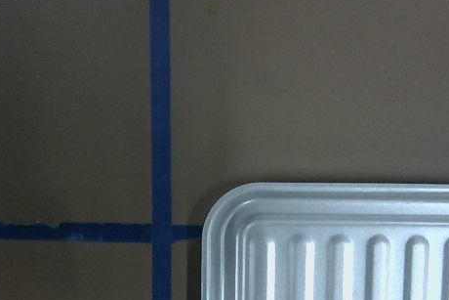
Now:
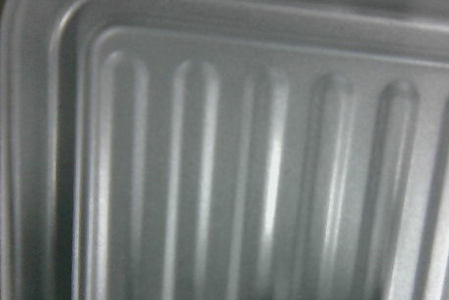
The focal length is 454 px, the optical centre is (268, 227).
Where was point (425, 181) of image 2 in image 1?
[437, 290]
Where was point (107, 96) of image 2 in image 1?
[252, 258]
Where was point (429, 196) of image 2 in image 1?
[442, 299]
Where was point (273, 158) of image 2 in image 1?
[347, 284]
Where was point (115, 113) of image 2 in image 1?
[256, 267]
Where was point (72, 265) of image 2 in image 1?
out of view
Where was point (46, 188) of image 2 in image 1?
out of view
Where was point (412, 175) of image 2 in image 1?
[429, 287]
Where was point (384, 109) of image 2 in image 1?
[409, 252]
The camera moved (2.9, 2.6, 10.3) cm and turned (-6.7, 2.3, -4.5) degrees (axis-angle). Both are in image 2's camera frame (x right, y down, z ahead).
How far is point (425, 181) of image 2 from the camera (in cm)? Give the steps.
Match in image 1: (437, 290)
Lens distortion: small
Corrected for the turn = (437, 290) rotated by (6.7, -2.3, 4.5) degrees = (412, 248)
Disparity in y = 248 - 181 = 67 px
Pixels from centre = 248 - 227 = 21 px
Depth = (focal length × move down - pixels from centre × move ahead) / disparity = (454 × 2.6 - 21 × 10.3) / 67 = (1180.4 - 216.3) / 67 = 964.1 / 67 = 14.4 cm
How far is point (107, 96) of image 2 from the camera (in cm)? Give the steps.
Match in image 1: (252, 258)
Lens distortion: small
Corrected for the turn = (252, 258) rotated by (6.7, -2.3, 4.5) degrees = (233, 203)
Disparity in x = 233 - 107 = 126 px
Pixels from centre = 233 - 268 = -35 px
Depth = (focal length × move right - pixels from centre × move ahead) / disparity = (454 × 2.9 - (-35) × 10.3) / 126 = (1316.6 - (-360.5)) / 126 = 1677.1 / 126 = 13.3 cm
